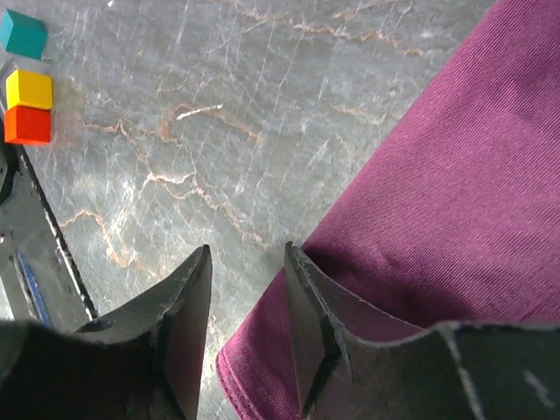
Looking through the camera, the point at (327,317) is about 8.1 cm away.
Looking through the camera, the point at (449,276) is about 12.6 cm away.
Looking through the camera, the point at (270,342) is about 15.8 cm away.
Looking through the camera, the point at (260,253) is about 16.6 cm away.
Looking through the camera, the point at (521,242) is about 11.5 cm away.
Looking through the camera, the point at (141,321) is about 7.5 cm away.
